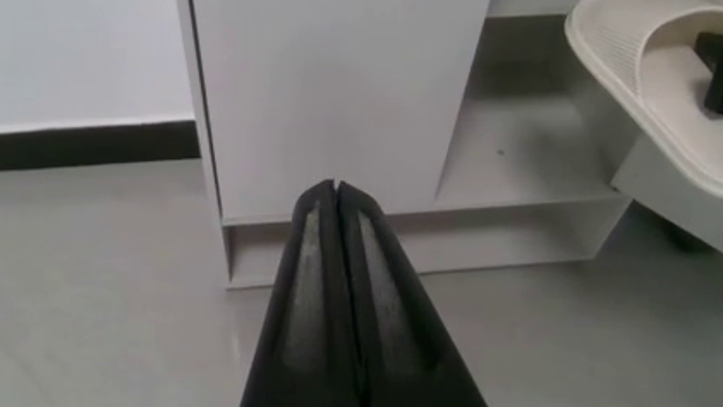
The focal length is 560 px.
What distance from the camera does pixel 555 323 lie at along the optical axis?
0.647 metres

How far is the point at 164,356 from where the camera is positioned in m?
0.560

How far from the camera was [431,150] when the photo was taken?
0.517m

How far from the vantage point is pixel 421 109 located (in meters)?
0.478

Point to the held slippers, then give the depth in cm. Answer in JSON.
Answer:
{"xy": [686, 72], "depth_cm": 35.8}

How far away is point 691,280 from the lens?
27.77 inches

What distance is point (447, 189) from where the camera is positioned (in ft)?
1.924

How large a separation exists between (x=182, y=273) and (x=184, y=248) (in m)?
0.035

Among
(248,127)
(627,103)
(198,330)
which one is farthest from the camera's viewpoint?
(198,330)

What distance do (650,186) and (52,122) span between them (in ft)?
2.185

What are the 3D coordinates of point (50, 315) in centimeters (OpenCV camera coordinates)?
(-34.1, 12.2, 57.0)

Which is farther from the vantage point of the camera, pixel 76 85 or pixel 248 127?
pixel 76 85

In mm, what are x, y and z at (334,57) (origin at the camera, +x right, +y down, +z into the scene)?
(-22, -109, 422)

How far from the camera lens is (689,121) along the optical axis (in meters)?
0.337

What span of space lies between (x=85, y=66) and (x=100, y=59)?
0.020 meters

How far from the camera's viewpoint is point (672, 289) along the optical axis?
69.4 centimetres

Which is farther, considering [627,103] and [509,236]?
[509,236]

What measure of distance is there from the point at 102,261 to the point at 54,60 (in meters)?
0.236
